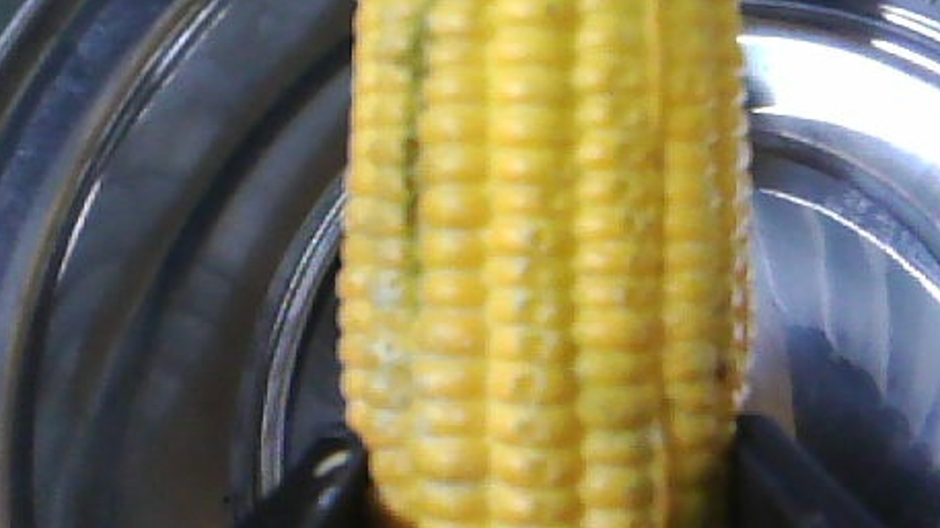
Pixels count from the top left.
The estimated depth of the corn at (546,276) from the camera is 8.8 cm.
The gripper, to aim squarely at the corn at (546,276), must move in the image up.
